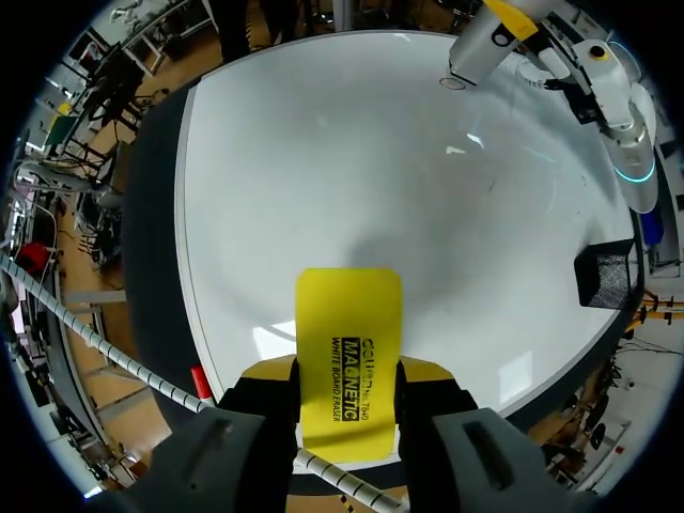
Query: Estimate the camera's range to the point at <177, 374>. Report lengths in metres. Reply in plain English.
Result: The point at <177, 374> appears at a camera distance of 0.191 m.
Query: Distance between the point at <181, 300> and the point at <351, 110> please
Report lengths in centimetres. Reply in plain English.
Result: From the point at <181, 300> to the point at <351, 110> it is 27.7 cm.
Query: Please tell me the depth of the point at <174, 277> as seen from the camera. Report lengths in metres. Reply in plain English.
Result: From the viewpoint of this photo, the point at <174, 277> is 0.197 m away.
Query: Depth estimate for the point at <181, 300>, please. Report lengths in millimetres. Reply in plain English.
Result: The point at <181, 300> lies at roughly 195 mm from the camera.
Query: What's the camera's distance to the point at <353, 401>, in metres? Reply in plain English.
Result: The camera is separated from the point at <353, 401> by 0.091 m.
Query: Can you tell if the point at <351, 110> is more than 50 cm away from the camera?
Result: No.
